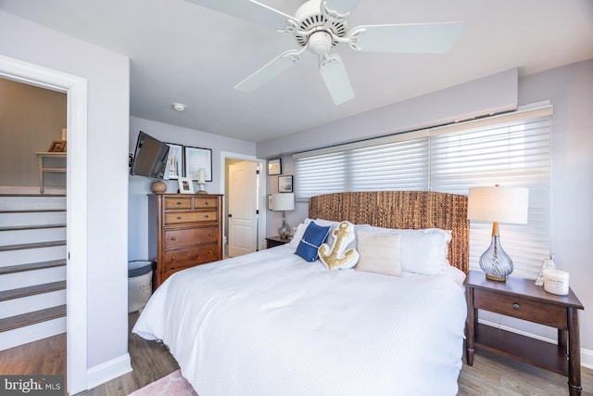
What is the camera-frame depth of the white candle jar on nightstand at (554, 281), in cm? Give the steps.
Opposite edges: (556, 269), (556, 295)
True size across the view ≈ 18.2 cm
Apparent size = 295 - 269 = 26 px
Focal length ≈ 240 px
Distance from the camera = focal length * true size / apparent size = 240 * 18.2 / 26 = 168.0 cm
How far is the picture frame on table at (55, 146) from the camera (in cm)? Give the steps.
Opposite edges: (49, 146), (66, 146)
True size across the view ≈ 22.5 cm
Apparent size = 66 - 49 = 17 px
Distance from the camera = focal length * true size / apparent size = 240 * 22.5 / 17 = 317.6 cm
